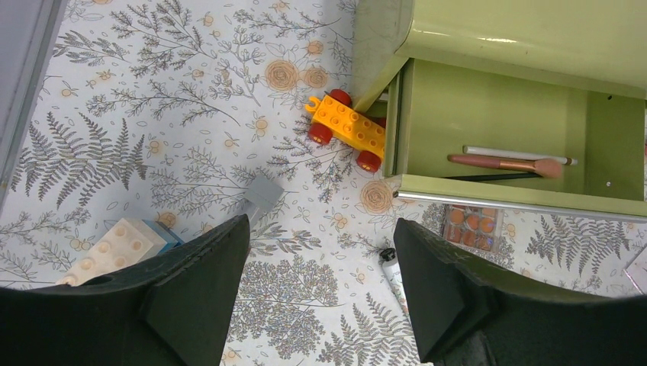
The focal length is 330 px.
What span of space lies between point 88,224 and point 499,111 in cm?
43.6

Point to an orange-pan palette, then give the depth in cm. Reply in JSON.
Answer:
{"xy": [471, 226], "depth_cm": 39.4}

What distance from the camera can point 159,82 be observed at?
363 mm

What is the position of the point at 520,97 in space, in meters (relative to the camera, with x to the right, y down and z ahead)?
(0.205, -0.093, 0.340)

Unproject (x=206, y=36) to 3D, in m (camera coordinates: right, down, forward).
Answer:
(-0.138, -0.174, 0.379)

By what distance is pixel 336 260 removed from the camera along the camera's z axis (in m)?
0.366

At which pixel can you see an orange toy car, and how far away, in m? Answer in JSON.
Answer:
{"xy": [347, 128], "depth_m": 0.360}

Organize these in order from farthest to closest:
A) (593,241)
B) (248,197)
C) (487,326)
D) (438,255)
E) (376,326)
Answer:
(593,241) > (376,326) > (248,197) > (438,255) > (487,326)

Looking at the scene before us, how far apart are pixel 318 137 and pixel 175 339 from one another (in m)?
0.303

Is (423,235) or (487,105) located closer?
(423,235)

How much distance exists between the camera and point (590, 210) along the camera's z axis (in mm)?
281

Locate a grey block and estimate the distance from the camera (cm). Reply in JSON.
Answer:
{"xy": [264, 192], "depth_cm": 33.3}

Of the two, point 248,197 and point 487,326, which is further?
point 248,197

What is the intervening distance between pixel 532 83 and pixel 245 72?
0.316 metres

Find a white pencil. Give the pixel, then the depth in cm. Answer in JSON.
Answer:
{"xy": [519, 155], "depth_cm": 32.7}

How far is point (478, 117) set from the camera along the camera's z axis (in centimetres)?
33.1

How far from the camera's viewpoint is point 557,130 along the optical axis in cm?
34.5

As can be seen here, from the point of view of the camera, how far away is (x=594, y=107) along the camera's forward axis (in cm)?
34.8

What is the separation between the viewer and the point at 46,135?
336 millimetres

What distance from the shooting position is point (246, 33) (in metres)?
0.388

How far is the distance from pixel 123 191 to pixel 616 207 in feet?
1.538
